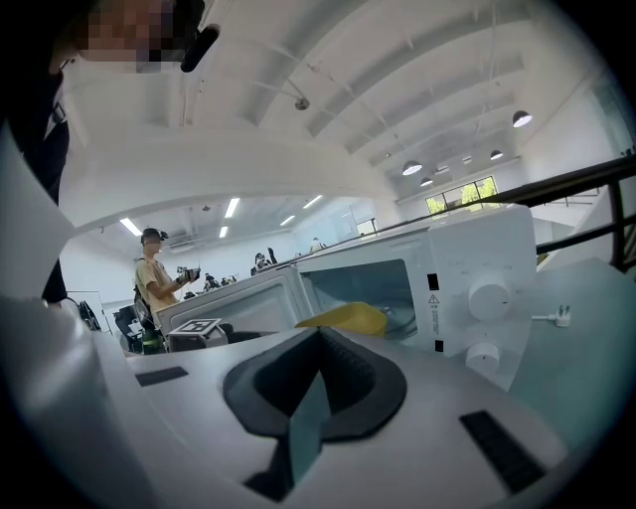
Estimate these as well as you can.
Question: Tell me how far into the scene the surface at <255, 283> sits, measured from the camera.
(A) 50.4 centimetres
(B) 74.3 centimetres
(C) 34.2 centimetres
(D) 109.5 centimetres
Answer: (C)

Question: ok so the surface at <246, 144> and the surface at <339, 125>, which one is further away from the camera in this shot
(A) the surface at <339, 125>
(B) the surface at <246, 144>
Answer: (A)

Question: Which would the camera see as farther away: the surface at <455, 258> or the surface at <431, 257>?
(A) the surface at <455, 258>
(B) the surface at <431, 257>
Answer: (B)

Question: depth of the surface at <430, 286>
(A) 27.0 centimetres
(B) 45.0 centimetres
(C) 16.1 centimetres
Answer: (C)

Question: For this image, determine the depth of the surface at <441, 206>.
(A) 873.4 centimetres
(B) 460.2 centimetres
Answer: (B)

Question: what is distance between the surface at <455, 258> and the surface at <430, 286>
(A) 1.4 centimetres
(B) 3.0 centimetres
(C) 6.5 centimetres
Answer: (C)

